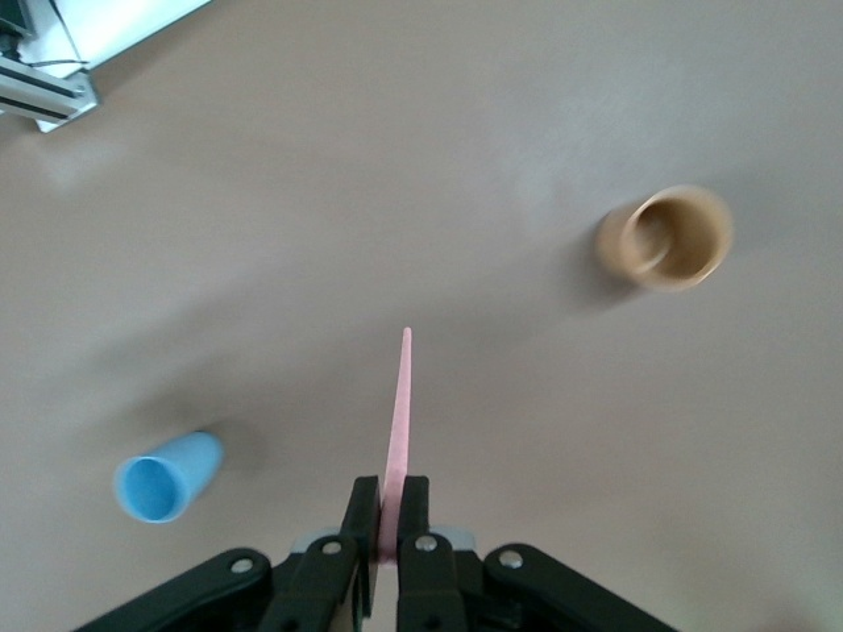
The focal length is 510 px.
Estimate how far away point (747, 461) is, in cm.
56.7
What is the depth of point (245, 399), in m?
0.638
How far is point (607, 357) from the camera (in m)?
0.568
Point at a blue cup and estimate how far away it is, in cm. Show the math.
Position in the image: (160, 481)
Endpoints: (158, 447), (186, 509)
Size in pixels = sqrt((186 - 158)^2 + (509 - 447)^2) = 68 px
Actual size ≈ 7.4 cm
Depth = focal length * actual size / size in pixels = 510 * 7.4 / 68 = 55.5 cm
